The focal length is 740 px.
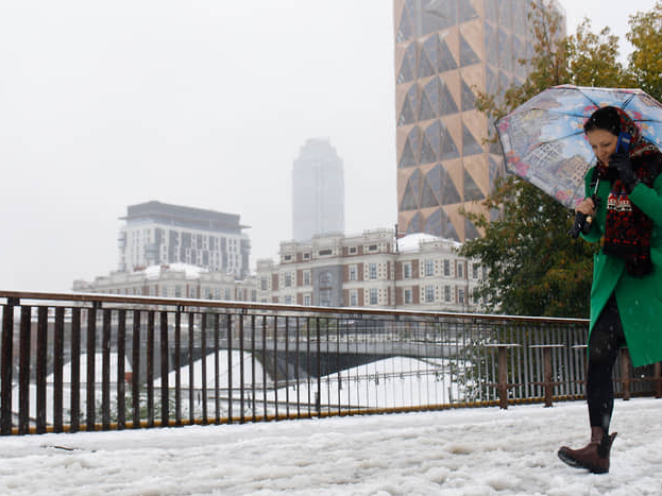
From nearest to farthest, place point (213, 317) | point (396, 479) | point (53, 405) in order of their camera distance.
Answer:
point (396, 479), point (53, 405), point (213, 317)

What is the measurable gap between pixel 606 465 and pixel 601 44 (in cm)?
1824

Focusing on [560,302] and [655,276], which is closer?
[655,276]

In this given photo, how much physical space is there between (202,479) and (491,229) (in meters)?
18.3

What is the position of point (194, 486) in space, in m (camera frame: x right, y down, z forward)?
(-0.62, 1.09, 3.36)

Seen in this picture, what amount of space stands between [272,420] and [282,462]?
8.93 ft

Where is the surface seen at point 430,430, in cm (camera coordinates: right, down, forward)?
(75, 138, 566)

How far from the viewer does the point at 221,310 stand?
6.90 m

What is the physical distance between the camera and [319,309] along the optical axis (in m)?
7.08

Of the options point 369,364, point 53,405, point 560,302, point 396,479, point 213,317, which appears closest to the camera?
point 396,479

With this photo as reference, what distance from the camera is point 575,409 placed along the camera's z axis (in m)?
8.34

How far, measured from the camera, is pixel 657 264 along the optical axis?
3.54m

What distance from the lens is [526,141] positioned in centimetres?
489

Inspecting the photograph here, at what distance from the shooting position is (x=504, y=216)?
70.7 feet

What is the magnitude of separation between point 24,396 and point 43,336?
1.51ft

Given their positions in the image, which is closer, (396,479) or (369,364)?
(396,479)

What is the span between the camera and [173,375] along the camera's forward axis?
632 centimetres

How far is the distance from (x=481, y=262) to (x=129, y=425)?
18.3 metres

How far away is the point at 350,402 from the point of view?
25.7ft

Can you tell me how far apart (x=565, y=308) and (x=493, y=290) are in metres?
4.97

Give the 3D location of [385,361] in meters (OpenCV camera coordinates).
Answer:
(0.62, 1.30, 8.52)

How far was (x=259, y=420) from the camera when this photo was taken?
6.72 metres

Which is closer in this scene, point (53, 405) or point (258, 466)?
point (258, 466)
